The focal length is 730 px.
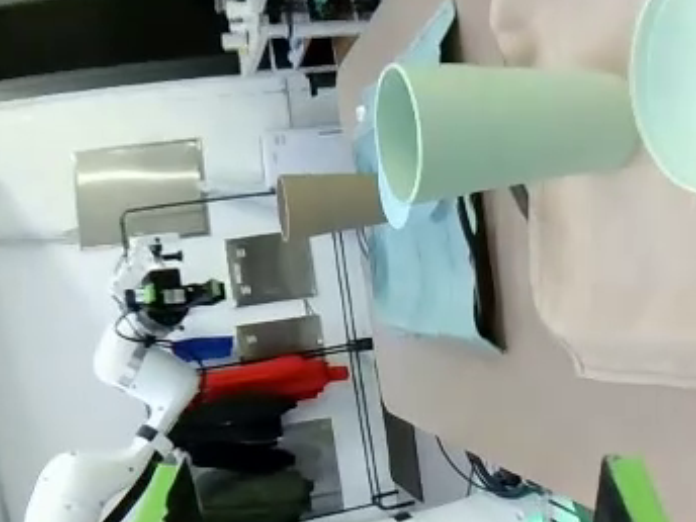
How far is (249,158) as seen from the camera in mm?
4493

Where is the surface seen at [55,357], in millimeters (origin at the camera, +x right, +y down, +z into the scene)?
(-1786, 579, 4222)

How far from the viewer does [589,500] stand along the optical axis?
1.937ft

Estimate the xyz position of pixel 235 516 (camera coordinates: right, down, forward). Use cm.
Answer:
(-67.9, 152.1, 417.1)

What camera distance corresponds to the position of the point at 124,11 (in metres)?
4.237

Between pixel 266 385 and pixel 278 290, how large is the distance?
60.7cm

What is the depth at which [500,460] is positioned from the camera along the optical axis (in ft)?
2.537

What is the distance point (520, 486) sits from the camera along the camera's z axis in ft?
3.334

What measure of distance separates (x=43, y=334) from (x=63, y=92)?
148.7 centimetres

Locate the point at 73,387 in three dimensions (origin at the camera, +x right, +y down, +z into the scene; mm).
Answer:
(-1678, 765, 4238)

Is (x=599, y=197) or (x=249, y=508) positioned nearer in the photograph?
(x=599, y=197)

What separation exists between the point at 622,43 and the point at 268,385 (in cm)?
400.6

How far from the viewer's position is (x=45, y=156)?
4.238 metres

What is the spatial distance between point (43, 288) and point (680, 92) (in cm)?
436.6

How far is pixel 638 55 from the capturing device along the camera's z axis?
36.5cm

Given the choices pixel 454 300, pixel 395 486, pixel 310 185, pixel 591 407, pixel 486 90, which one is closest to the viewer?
pixel 486 90

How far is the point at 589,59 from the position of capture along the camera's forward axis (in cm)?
49.2

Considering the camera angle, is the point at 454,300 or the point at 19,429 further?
the point at 19,429

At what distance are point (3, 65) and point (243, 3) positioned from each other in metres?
1.969

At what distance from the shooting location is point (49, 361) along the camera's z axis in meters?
4.210

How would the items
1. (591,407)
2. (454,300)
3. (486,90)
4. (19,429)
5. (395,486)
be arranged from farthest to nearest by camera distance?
(395,486)
(19,429)
(454,300)
(591,407)
(486,90)

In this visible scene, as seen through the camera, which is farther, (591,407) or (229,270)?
(229,270)

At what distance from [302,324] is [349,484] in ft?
3.623
